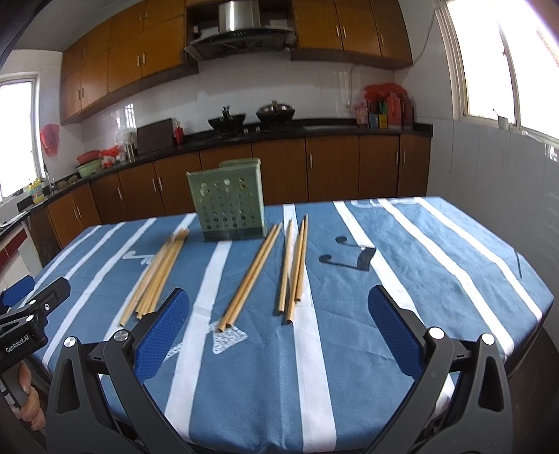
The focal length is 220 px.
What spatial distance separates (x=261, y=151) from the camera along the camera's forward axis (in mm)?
1437

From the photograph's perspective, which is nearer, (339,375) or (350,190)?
(339,375)

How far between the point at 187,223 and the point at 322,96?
6.154 feet

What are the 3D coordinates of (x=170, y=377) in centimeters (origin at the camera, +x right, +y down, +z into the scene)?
(-11.6, 16.1, 16.7)

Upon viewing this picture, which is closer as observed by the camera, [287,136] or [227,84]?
[287,136]

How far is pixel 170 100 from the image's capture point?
164.6 cm

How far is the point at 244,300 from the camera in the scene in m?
0.270

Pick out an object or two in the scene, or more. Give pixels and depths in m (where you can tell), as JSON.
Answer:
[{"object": "kitchen counter", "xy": [314, 127]}, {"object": "green perforated utensil holder", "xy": [229, 200], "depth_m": 0.382}]

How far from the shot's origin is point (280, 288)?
11.43 inches

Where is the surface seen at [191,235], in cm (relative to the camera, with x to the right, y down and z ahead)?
(-19.6, 1.9, 45.6)

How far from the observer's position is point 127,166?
1360 mm

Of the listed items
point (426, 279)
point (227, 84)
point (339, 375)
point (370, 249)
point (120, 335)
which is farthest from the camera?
point (227, 84)

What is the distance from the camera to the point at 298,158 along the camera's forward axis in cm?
148.0

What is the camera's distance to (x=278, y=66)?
1612 millimetres

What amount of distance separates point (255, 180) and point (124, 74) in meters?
1.973

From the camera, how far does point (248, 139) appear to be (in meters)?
1.389

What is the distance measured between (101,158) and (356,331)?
8.474 feet

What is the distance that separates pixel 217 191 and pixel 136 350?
1.116 feet
